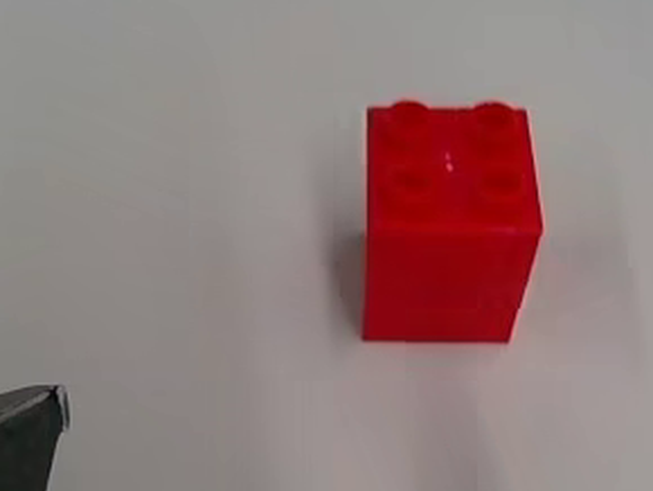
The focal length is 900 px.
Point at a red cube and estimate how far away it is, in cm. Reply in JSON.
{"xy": [451, 221], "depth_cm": 15.7}
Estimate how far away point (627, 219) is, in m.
0.204
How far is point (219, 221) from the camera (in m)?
0.206
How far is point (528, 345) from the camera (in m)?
0.186
